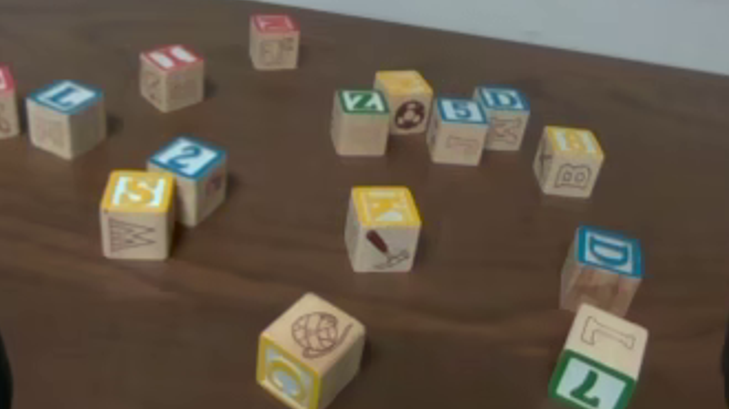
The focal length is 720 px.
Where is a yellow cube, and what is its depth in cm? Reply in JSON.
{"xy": [312, 357], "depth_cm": 27.0}
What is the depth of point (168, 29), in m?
0.55
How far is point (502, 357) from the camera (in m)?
0.32
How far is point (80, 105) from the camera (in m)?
0.39
